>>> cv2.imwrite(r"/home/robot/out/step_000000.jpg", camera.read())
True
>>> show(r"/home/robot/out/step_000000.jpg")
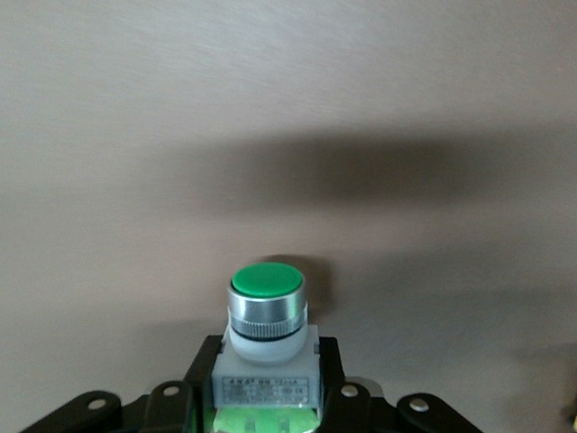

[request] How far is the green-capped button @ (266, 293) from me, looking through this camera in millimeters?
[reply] 130 mm
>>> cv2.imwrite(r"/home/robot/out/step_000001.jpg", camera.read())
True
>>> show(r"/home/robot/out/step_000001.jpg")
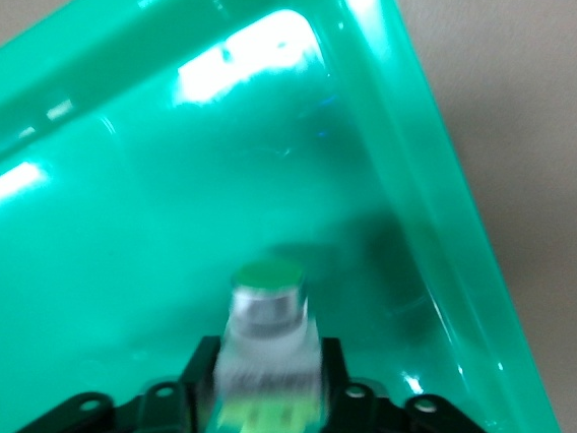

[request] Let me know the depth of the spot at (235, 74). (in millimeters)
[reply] 150 mm
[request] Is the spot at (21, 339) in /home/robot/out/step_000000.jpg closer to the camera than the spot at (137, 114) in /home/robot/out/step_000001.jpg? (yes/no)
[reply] no
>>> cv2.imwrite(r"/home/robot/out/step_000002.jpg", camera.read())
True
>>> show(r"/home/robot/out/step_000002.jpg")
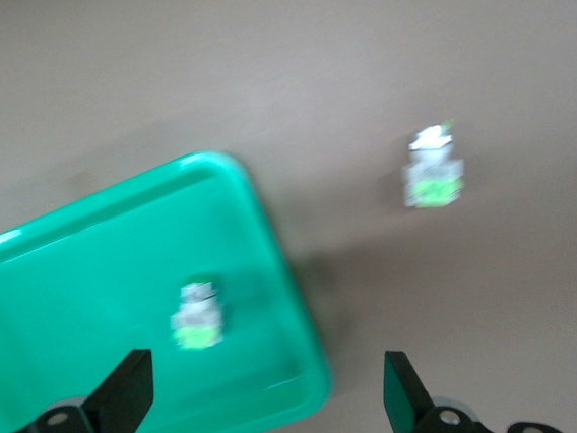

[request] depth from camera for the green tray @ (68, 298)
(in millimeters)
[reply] 392 mm
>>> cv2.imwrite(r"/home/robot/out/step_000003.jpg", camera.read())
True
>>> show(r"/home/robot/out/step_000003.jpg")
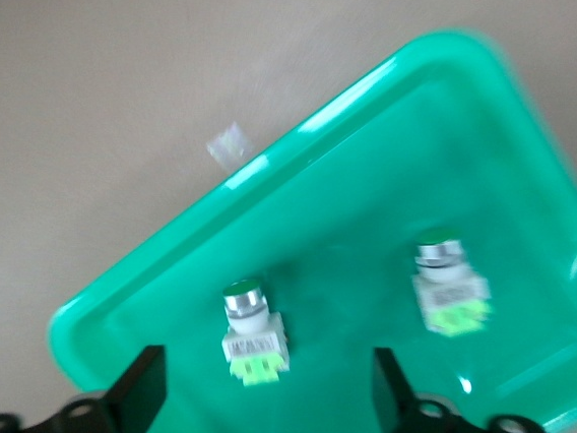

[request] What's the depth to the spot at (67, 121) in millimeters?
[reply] 256 mm
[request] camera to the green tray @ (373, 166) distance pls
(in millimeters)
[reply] 252 mm
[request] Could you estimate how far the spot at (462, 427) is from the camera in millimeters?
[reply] 106 mm
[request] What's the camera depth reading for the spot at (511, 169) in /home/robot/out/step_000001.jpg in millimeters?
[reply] 151 mm
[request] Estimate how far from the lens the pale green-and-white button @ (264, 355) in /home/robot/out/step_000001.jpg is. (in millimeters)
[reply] 134 mm
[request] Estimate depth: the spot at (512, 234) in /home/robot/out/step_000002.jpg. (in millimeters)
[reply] 357 mm
